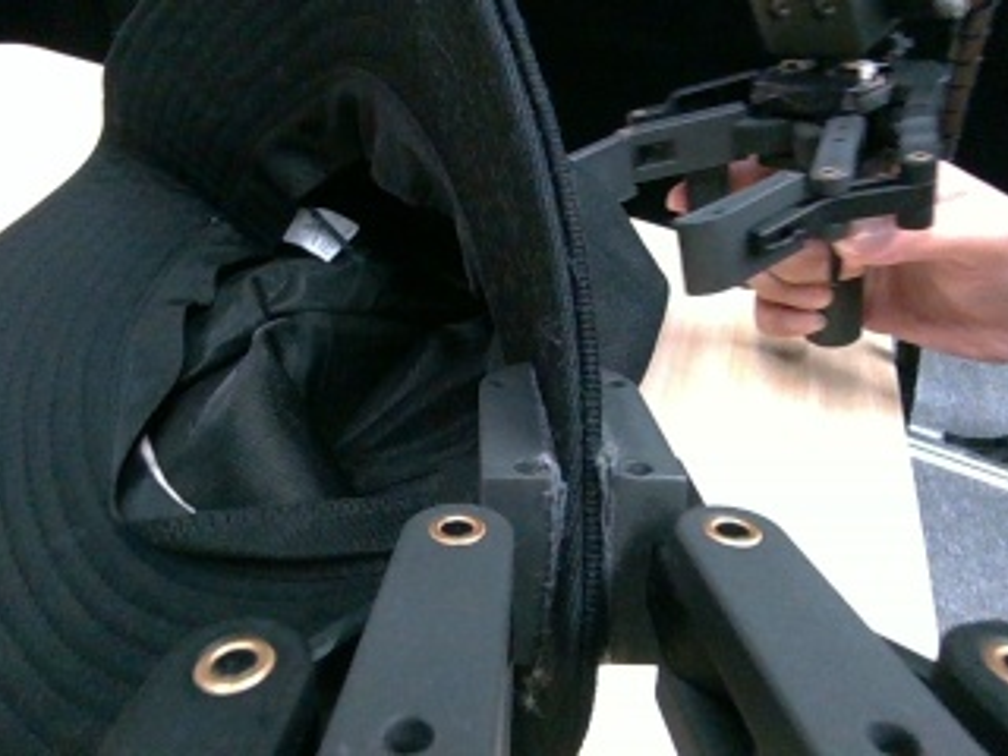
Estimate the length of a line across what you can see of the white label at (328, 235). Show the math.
Actual span ≈ 2.6 cm
Endpoints: (293, 219), (350, 246)
Span in pixels = sqrt((350 - 293)^2 + (246 - 219)^2) = 63 px
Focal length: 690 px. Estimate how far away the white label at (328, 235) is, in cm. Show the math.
Distance = focal length * actual span / span in pixels = 690 * 2.6 / 63 = 28.5 cm
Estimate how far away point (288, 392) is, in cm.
23.9
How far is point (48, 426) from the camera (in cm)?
22.5
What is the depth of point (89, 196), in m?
0.286
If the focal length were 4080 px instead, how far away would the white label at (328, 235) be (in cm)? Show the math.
Distance = focal length * actual span / span in pixels = 4080 * 2.6 / 63 = 168.4 cm
